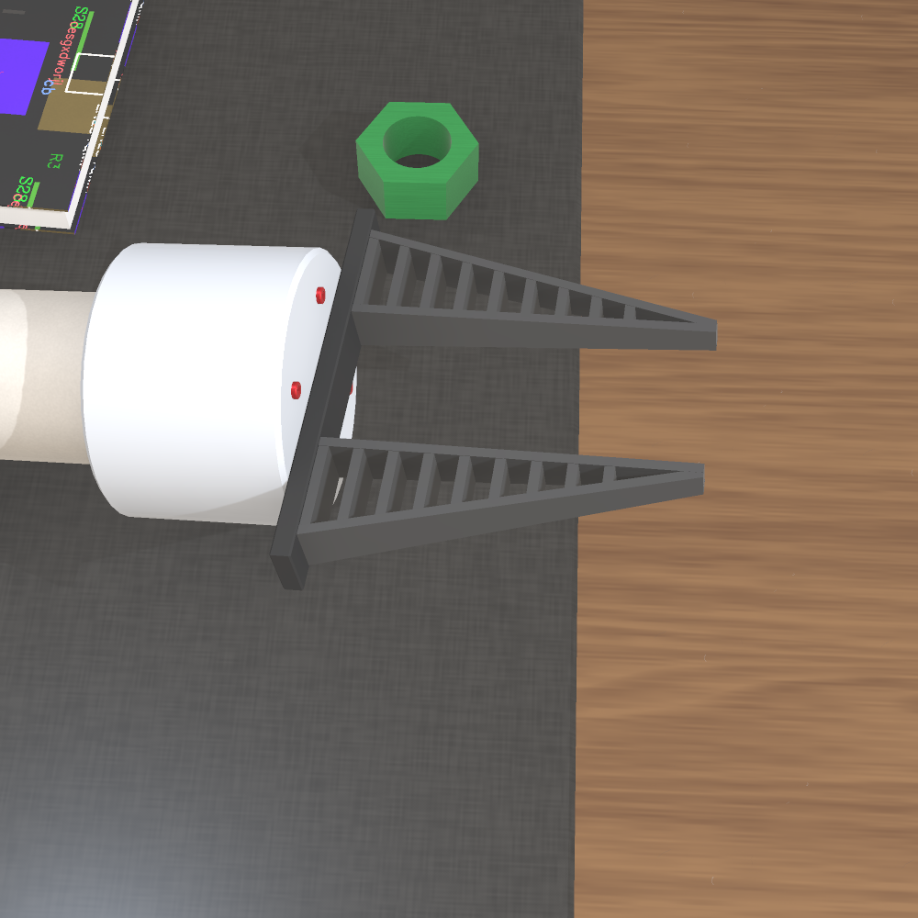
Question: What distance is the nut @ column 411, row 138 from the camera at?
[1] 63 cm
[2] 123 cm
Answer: 1

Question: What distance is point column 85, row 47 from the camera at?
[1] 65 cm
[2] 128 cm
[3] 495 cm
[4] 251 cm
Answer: 1

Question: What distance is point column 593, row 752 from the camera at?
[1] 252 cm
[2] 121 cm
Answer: 2

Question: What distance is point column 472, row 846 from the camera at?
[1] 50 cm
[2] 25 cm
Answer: 1

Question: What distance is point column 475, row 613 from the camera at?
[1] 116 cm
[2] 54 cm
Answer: 2

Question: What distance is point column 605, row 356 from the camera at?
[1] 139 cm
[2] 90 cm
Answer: 1

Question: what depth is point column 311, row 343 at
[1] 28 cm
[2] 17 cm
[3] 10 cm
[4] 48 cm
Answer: 4

